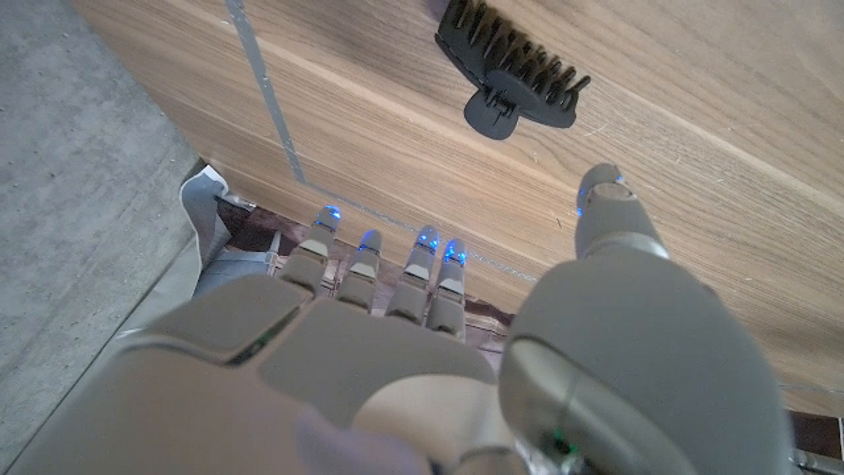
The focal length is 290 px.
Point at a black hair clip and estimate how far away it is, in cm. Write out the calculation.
Location: (522, 79)
Opposite edges: (435, 34), (566, 127)
Size in pixels = √((566 − 435)² + (127 − 34)²) = 161 px
True size ≈ 10.4 cm
Distance from the camera = focal length × true size / size in pixels = 290 × 10.4 / 161 = 18.7 cm
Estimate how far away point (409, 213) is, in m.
0.48
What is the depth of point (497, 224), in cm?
42.1
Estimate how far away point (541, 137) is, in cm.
26.2
